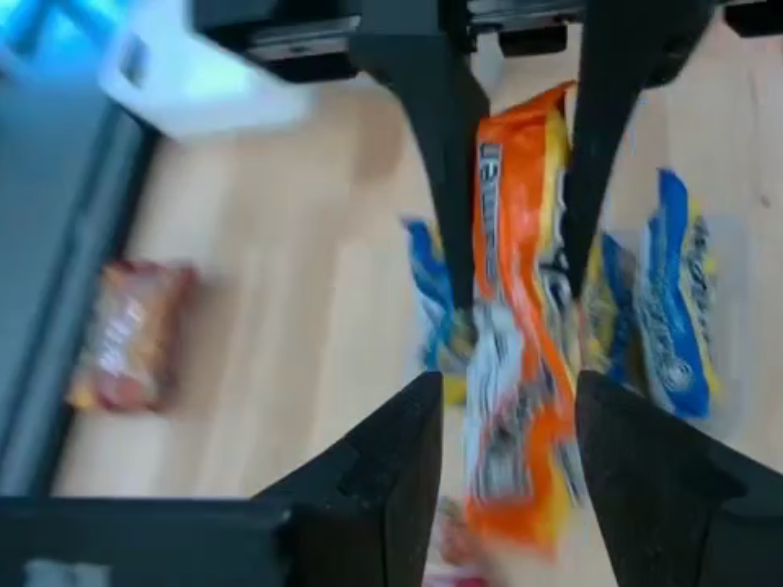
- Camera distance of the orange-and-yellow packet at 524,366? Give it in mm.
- 144 mm
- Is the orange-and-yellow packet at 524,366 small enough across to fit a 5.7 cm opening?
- yes
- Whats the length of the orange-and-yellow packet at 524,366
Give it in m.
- 0.121 m
